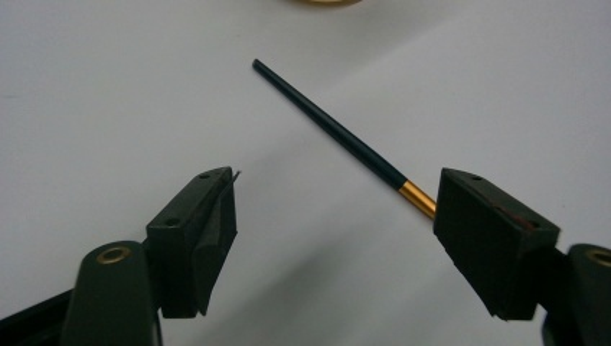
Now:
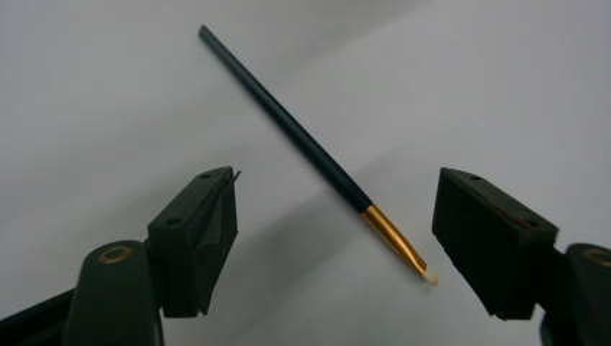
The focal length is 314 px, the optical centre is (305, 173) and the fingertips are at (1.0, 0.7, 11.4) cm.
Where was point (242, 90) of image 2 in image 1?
[291, 104]
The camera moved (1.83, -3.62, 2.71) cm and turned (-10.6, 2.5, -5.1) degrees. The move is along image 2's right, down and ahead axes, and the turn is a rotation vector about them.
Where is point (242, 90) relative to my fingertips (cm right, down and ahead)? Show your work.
Same point in image 1: (291, 104)
Lens distortion: small
Without the rotation = (291, 104) rotated by (10.6, -2.5, 5.1) degrees = (285, 38)
Disparity in y = 38 - 90 = -52 px
Pixels from centre = 38 - 173 = -135 px
Depth = (focal length * move down - pixels from centre * move ahead) / disparity = (314 * (-3.62) - (-135) * 2.71) / (-52) = (-1136.68 - (-365.85)) / (-52) = -770.83 / (-52) = 14.8 cm
Right of the camera = (x - centre x) * depth / focal length = (242 - 305) * 14.8 / 314 = -3.0 cm
Down from the camera = (y - centre y) * depth / focal length = (90 - 173) * 14.8 / 314 = -3.9 cm
Offset = (right, down, depth) - fingertips = (-3.0, -3.9, 14.8) - (1.0, 0.7, 11.4) = (-4.0, -4.6, 3.4) cm
Between the fingers? no
